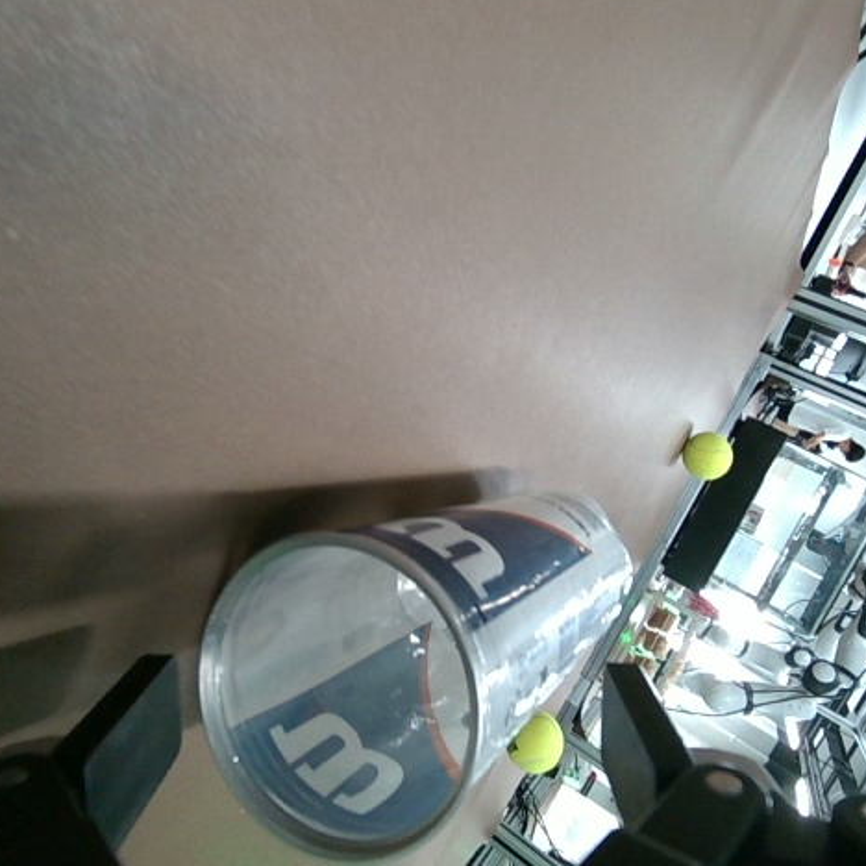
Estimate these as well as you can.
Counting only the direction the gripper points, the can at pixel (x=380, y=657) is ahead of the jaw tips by 0.043 m.
